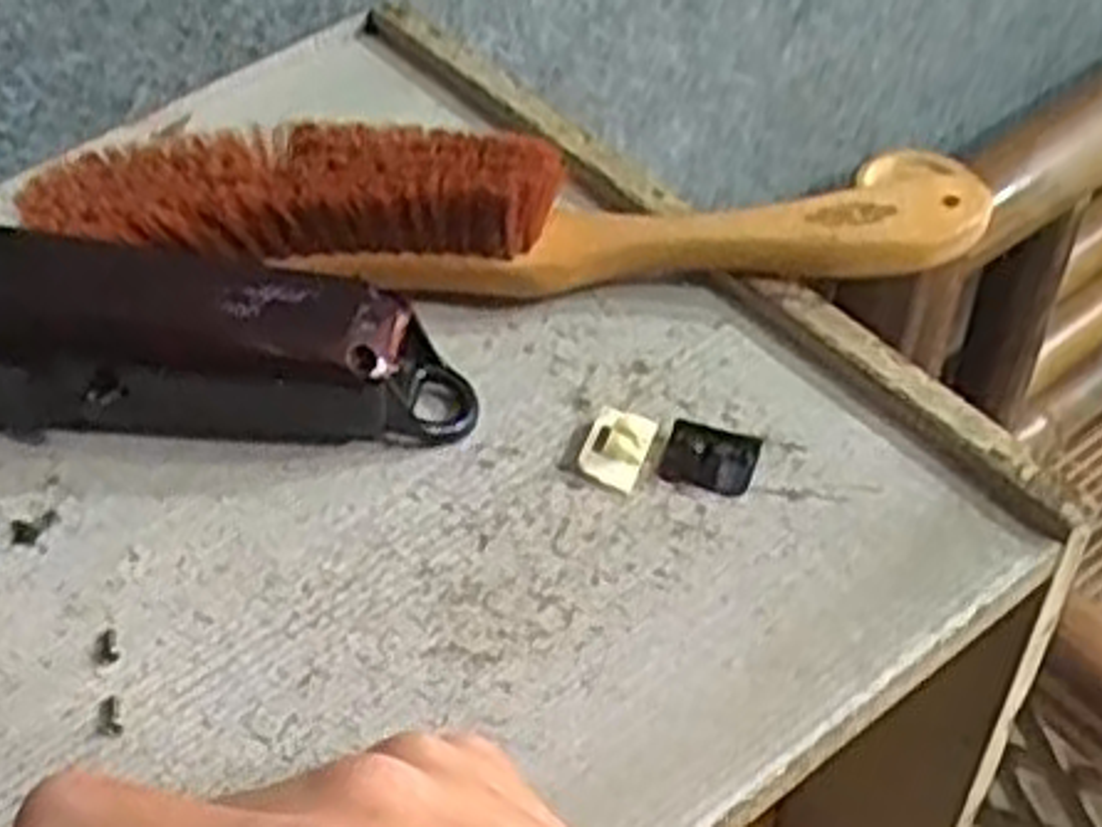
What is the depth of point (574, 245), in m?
0.378
